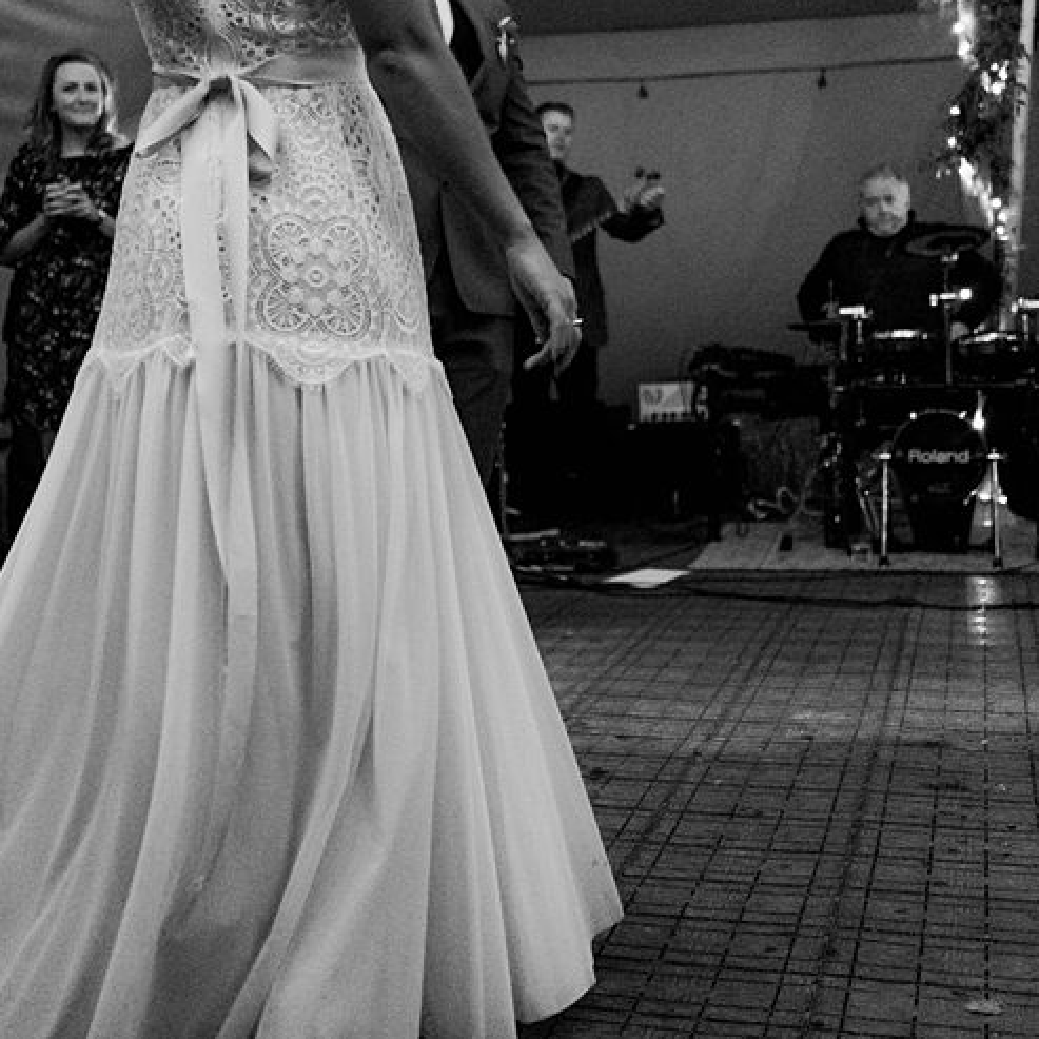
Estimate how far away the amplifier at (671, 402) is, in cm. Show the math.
Opposite edges: (636, 403), (705, 400)
Physical size: about 34.4 cm
Apparent size = sqrt((705 - 636)^2 + (403 - 400)^2) = 69 px
Focal length: about 1670 px
Depth = focal length * physical size / apparent size = 1670 * 34.4 / 69 = 832.6 cm
